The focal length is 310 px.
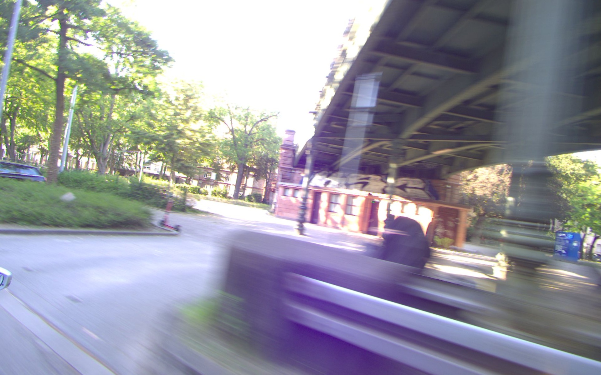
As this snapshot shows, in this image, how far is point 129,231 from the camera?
29.2 feet

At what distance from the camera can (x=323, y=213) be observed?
22535 mm

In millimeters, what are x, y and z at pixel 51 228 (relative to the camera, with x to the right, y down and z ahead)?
(-6030, 764, 7442)

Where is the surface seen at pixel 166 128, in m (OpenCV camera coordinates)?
(-8.19, -3.92, 18.62)

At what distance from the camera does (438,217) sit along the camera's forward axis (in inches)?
754

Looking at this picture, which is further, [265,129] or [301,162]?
[265,129]

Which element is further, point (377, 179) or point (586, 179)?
point (377, 179)

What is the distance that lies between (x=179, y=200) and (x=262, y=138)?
2691 cm

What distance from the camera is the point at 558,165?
5.85 feet

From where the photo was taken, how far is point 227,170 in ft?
243

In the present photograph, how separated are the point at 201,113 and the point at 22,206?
1335cm

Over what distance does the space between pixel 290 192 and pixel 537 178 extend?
2289 cm

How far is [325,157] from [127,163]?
205ft

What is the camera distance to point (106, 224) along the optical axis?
8.43m

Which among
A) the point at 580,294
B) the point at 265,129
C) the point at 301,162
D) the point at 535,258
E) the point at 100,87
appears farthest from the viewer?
the point at 265,129

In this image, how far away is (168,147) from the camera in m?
17.4

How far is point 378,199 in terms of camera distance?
20779 mm

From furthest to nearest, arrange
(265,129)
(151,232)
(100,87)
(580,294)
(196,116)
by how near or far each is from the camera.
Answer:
(265,129) → (196,116) → (100,87) → (151,232) → (580,294)

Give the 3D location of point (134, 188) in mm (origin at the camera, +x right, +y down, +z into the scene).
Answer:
(-10901, -466, 20159)

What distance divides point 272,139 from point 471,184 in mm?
25183

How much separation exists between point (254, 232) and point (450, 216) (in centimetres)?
1259

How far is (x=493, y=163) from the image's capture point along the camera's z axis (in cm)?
1694

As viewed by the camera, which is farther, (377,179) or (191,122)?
(377,179)
